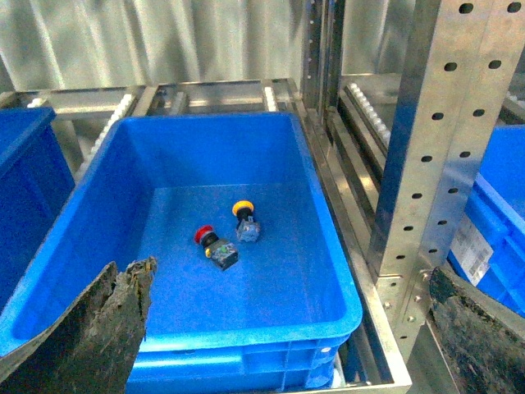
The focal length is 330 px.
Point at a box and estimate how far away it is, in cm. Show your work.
Pixel: (336, 288)
Edge pixels: (33, 260), (342, 249)
Size in pixels = √((342 − 33)² + (260 − 249)²) = 309 px
True size ≈ 33.2 cm
Depth = focal length × true size ÷ size in pixels = 330 × 33.2 ÷ 309 = 35.5 cm
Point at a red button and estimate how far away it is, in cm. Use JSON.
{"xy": [215, 245], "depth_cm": 55.6}
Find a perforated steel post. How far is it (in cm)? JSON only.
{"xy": [434, 156], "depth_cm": 33.4}
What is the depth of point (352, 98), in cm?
104.4
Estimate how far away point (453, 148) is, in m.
0.330
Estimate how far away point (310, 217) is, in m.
0.445
